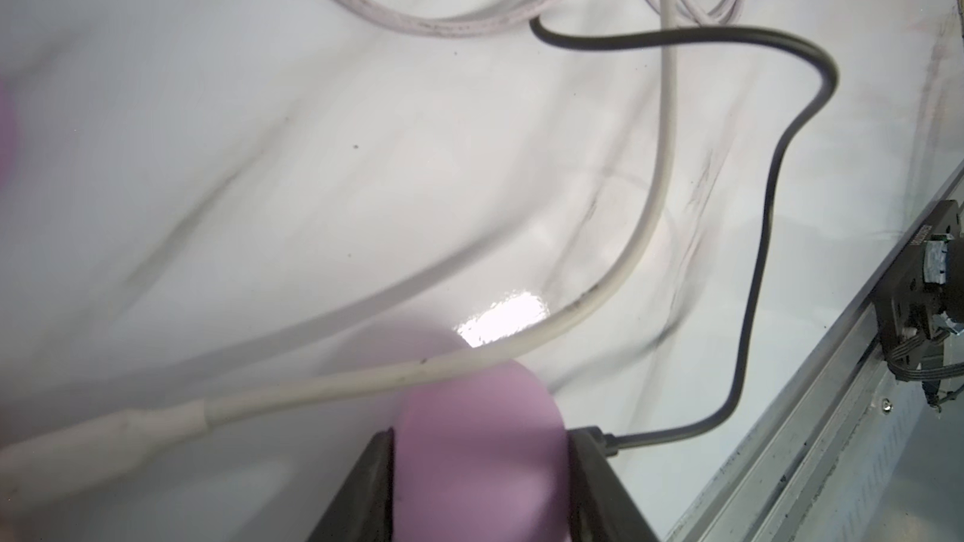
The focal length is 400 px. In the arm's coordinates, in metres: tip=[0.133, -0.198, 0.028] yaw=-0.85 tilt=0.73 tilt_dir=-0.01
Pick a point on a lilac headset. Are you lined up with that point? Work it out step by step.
Lilac headset: pixel (476, 506)
Going straight down, the gripper lands at: (485, 457)
Offset right in the picture ≈ -0.011 m
Offset up in the picture ≈ 0.000 m
Picture right, in the arm's axes = (cos(yaw), sin(yaw)) = (cos(-0.85), sin(-0.85)) = (0.660, -0.751)
Picture up, in the arm's axes = (-sin(yaw), cos(yaw)) = (0.751, 0.660)
Move = offset right × picture right + offset up × picture up = -0.011 × (0.660, -0.751) + 0.000 × (0.751, 0.660) = (-0.007, 0.008) m
Target = tip + move = (0.133, -0.198) + (-0.007, 0.008) = (0.126, -0.190) m
Distance to move = √((-0.007)² + 0.008²) = 0.011 m
Lined up (within 0.02 m)? 0.011 < 0.02, so yes
